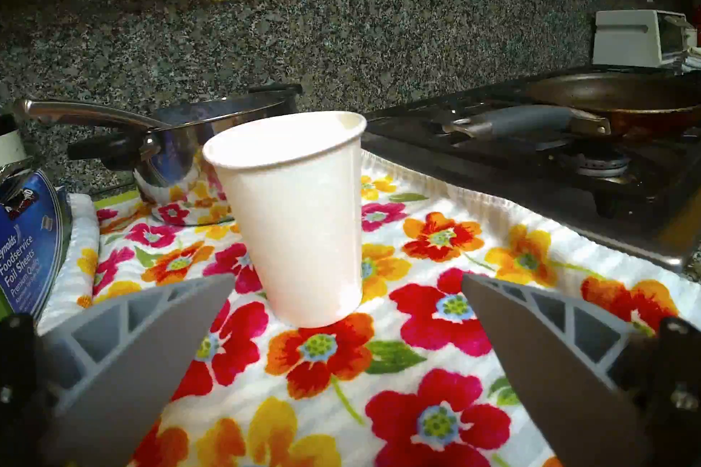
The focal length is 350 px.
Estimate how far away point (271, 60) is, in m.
0.584
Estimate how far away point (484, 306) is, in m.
0.096
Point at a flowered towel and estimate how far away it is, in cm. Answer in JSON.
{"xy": [377, 424], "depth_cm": 13.1}
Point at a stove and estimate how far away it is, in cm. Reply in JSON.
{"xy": [646, 198], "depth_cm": 22.2}
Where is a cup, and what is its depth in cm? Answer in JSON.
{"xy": [287, 172], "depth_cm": 14.8}
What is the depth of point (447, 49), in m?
0.755
